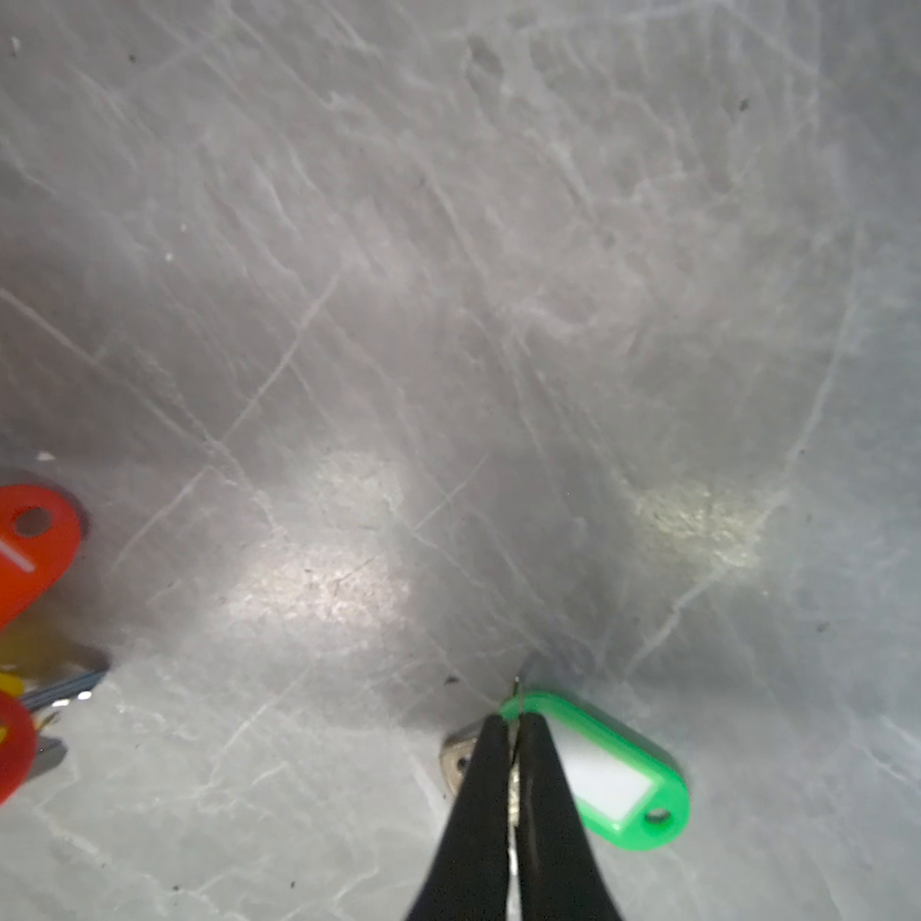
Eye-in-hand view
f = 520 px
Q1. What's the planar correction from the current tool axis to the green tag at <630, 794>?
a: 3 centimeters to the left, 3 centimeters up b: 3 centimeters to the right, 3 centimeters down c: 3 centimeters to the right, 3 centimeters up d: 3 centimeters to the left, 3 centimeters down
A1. b

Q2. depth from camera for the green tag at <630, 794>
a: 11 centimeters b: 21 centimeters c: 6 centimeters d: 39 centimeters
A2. a

